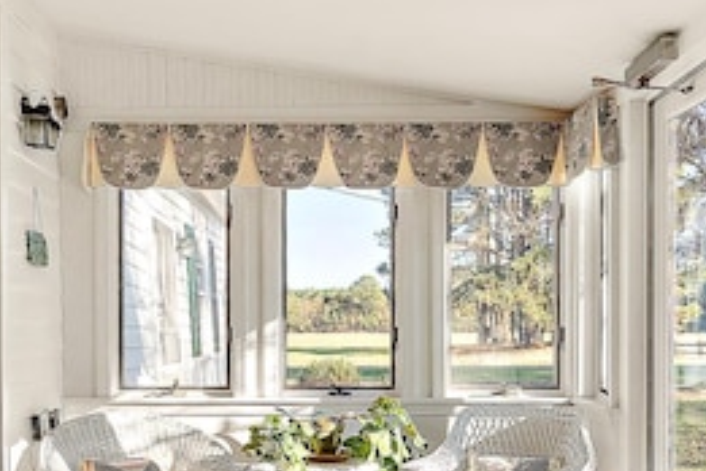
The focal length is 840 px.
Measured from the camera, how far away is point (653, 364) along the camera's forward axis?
3.50 m

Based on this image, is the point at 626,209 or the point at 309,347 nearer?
the point at 626,209

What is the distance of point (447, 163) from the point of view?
14.0ft

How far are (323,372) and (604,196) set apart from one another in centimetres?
163

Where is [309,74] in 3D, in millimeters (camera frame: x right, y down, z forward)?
(-227, -796, 4350)

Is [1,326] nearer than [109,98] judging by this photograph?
Yes

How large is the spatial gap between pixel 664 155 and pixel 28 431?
296 centimetres

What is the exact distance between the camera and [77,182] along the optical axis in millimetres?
4324

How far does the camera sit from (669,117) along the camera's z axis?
3.51 metres

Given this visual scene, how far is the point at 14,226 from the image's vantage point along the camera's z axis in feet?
11.7

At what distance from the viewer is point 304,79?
4.37m

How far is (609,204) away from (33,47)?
2.71m

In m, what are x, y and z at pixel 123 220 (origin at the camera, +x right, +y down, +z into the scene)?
(-1.21, -0.07, 4.39)

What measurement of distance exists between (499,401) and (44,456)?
7.08 ft

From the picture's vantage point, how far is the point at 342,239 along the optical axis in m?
4.43

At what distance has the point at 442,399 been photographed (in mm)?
4260

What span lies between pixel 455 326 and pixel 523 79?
4.12 ft

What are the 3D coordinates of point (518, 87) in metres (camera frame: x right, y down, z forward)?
(0.77, -0.68, 4.09)

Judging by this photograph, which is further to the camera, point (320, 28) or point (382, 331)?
point (382, 331)

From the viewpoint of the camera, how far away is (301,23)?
3.67 m

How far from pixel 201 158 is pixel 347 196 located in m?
0.78
